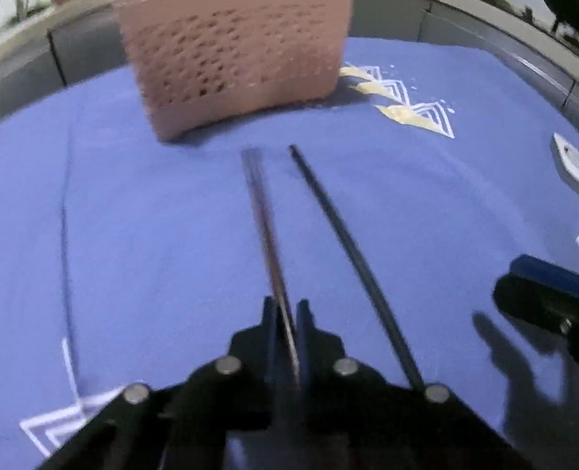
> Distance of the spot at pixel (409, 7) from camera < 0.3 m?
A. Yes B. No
B
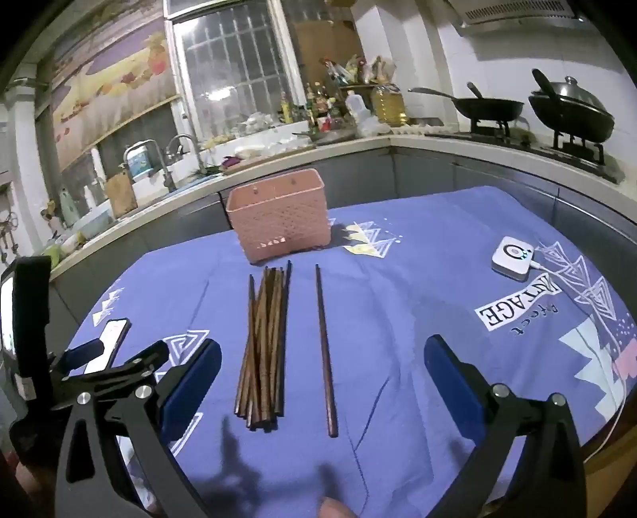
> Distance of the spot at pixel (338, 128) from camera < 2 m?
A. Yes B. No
A
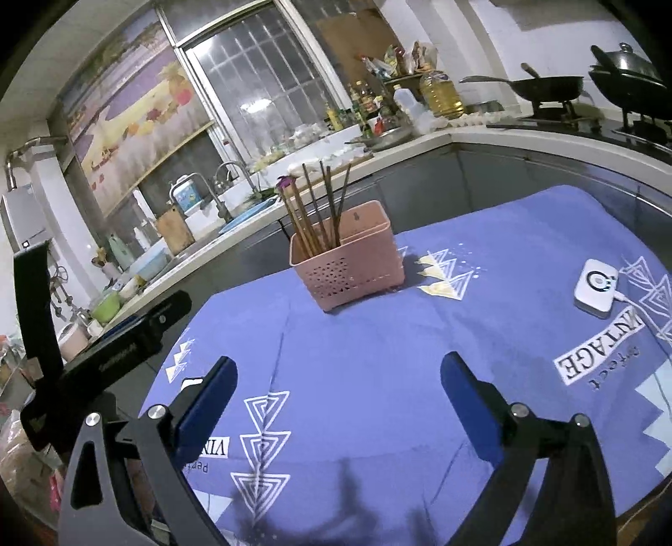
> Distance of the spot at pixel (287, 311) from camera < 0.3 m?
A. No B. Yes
A
